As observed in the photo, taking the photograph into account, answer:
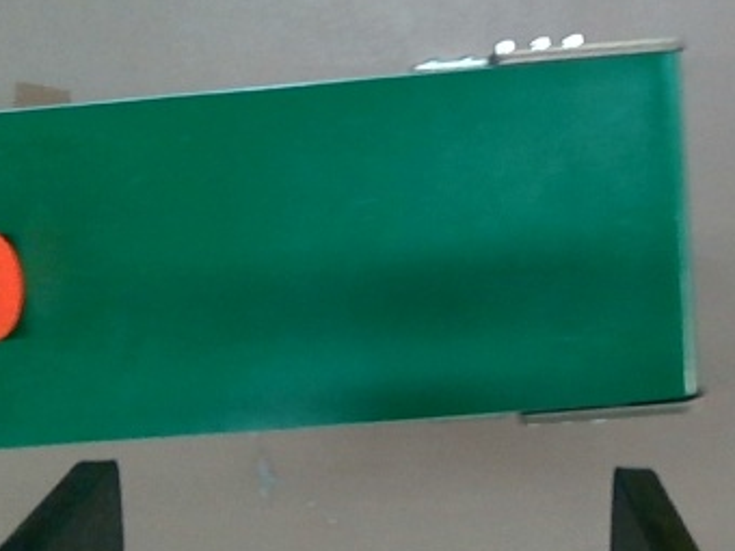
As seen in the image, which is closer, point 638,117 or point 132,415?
point 638,117

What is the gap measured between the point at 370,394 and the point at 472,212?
9.0 cm

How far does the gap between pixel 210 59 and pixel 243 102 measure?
0.081 metres

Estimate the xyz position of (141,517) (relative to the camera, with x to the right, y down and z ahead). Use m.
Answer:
(-0.120, 0.128, 0.474)

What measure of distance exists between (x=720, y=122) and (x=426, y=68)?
15.9cm

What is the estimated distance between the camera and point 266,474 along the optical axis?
1.511 ft

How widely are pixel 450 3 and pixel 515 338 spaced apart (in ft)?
0.546

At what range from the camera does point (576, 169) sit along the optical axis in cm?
34.3

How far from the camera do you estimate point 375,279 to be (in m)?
0.360

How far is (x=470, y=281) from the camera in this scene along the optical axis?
357mm

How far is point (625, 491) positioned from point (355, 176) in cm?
23.0

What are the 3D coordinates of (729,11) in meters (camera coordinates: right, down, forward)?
(0.176, -0.128, 0.384)

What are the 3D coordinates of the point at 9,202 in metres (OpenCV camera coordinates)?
(-0.153, -0.032, 0.369)

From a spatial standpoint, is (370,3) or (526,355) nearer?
(526,355)

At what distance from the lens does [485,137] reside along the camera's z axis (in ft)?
1.127

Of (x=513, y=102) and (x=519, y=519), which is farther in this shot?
(x=519, y=519)

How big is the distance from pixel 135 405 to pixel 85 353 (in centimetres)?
3.1

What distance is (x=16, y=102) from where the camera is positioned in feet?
1.420

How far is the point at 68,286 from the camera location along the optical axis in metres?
0.374

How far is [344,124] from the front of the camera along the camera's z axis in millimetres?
348

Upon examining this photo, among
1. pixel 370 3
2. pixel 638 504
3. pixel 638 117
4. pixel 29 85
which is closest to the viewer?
pixel 638 504

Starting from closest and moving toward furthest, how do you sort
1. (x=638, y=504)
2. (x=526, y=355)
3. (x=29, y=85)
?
(x=638, y=504) → (x=526, y=355) → (x=29, y=85)

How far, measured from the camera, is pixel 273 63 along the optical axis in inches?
16.32
